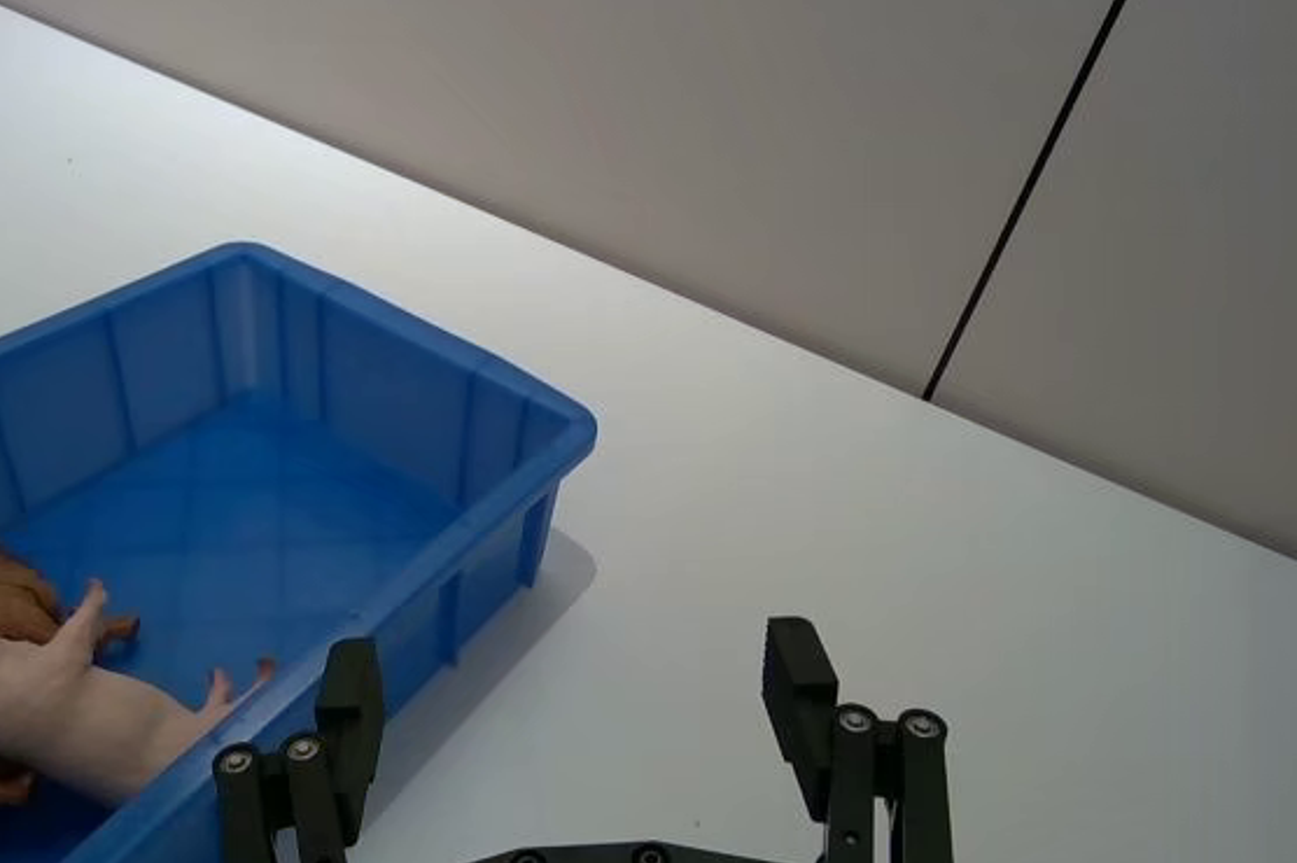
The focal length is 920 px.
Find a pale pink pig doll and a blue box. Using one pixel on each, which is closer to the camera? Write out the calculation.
Pale pink pig doll: pixel (87, 724), depth: about 23.6 cm
Blue box: pixel (288, 467), depth: about 37.3 cm
Comparison: 23.6 < 37.3
Answer: pale pink pig doll
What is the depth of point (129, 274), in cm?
47.8
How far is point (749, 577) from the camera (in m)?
0.367
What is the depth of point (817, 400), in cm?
46.7
